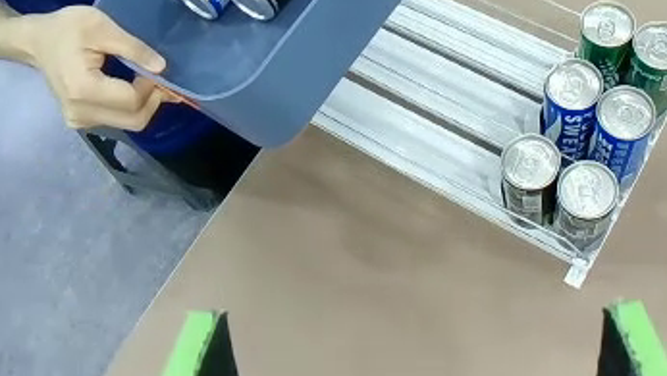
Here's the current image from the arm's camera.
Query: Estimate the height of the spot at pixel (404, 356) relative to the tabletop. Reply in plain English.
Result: The spot at pixel (404, 356) is 0.0 centimetres above the tabletop.
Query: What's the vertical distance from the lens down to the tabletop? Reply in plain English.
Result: The camera is 67.6 centimetres above the tabletop.
